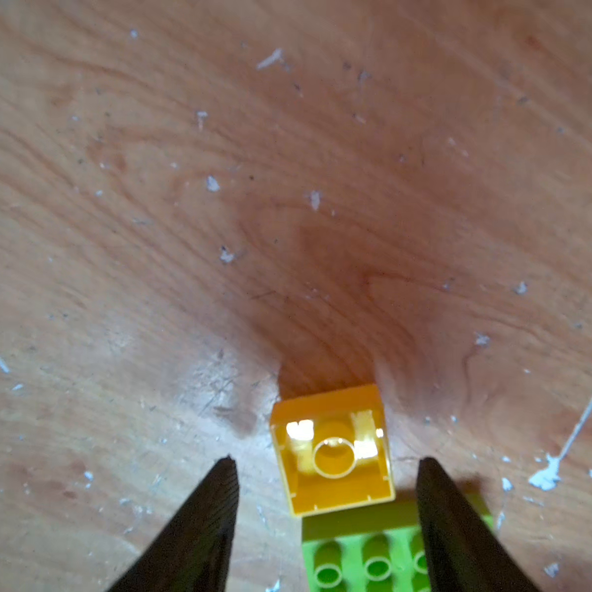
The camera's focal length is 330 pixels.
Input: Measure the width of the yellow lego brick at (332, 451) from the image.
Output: approximately 3.2 cm
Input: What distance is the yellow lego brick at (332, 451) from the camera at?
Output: approximately 9.8 cm
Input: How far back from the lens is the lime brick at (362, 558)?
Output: approximately 10.9 cm
